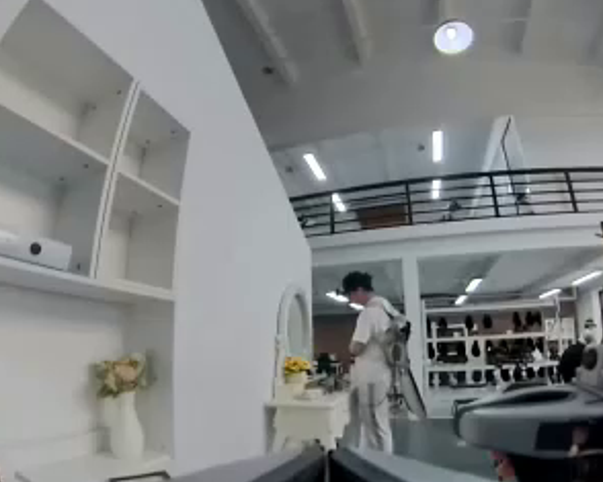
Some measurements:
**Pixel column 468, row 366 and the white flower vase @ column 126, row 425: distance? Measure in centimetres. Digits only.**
462

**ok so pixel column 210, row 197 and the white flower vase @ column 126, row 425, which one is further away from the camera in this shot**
pixel column 210, row 197

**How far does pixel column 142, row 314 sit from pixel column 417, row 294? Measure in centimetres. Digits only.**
389

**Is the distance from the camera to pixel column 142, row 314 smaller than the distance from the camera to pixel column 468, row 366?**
yep

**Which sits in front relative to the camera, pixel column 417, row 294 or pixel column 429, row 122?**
pixel column 417, row 294

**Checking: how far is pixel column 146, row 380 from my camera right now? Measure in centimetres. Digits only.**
89

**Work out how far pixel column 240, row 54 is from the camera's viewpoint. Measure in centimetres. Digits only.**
510

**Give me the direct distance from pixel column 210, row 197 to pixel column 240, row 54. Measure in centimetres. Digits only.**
463

